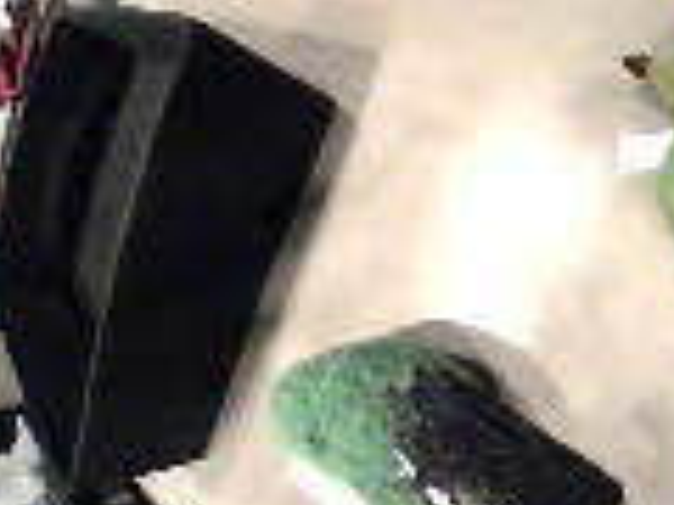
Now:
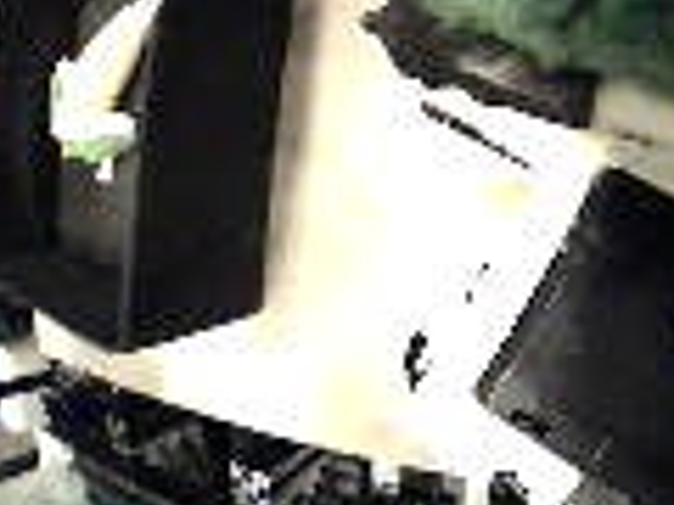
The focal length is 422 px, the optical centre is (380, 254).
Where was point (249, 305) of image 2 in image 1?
[200, 449]
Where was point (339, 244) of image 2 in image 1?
[273, 452]
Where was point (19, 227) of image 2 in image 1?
[34, 266]
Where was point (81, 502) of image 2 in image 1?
[38, 496]
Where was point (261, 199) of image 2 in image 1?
[220, 381]
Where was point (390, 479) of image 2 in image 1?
out of view
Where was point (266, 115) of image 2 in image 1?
[240, 312]
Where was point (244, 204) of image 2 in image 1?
[200, 389]
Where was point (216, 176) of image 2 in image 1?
[172, 375]
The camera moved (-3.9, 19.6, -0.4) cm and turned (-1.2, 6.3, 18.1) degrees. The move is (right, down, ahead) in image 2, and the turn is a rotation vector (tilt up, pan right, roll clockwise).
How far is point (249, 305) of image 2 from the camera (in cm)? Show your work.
Same point in image 1: (200, 449)
Lens distortion: too large to triangulate
Estimated depth ≈ 35.2 cm
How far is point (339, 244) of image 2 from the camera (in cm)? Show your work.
Same point in image 1: (273, 452)
Lens distortion: too large to triangulate
Estimated depth ≈ 33.2 cm
